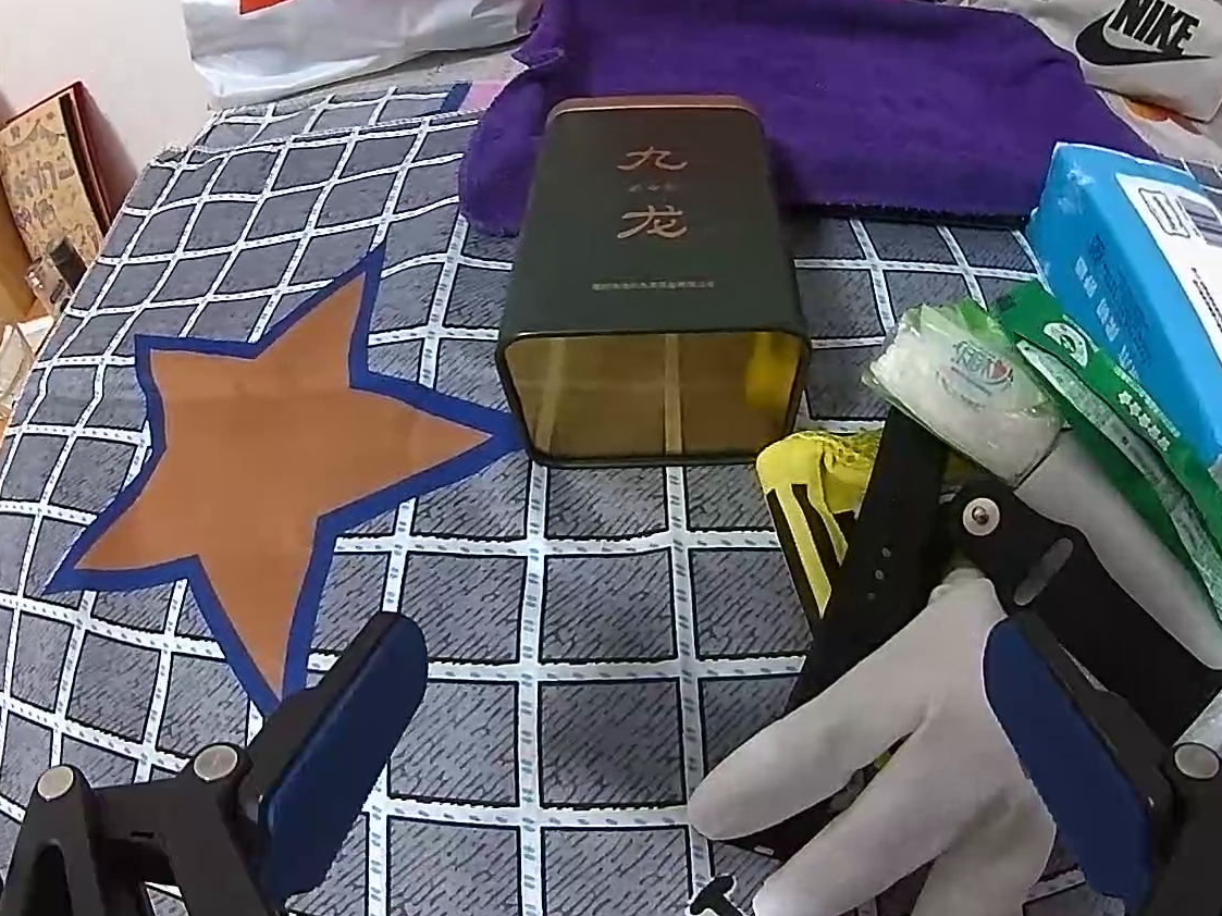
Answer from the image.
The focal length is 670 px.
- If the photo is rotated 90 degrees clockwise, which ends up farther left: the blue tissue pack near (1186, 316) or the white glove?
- the white glove
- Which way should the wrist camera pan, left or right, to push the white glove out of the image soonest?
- left
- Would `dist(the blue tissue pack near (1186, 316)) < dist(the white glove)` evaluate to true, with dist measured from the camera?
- no
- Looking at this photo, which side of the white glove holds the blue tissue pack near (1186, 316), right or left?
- right
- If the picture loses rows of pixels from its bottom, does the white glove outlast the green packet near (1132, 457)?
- no
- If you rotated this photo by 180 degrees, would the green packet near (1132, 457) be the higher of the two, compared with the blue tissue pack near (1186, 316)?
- yes
